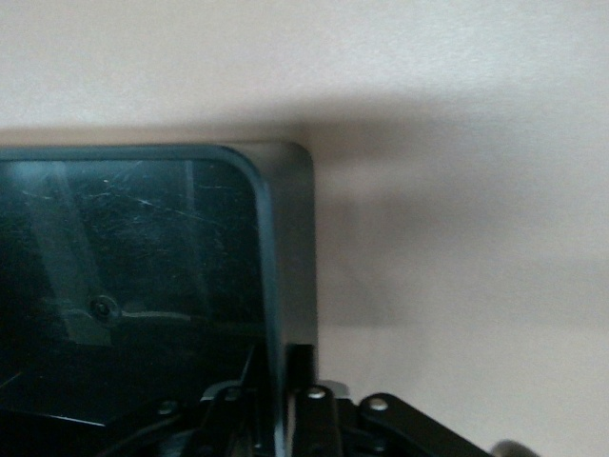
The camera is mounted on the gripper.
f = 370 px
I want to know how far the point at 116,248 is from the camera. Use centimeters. 21.3 centimeters.
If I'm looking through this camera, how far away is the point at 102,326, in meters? The point at 102,326 sits about 0.235 meters away.
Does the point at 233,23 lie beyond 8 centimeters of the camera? yes
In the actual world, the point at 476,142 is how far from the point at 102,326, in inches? Around 9.6 inches.
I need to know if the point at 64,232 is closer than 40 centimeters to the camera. yes
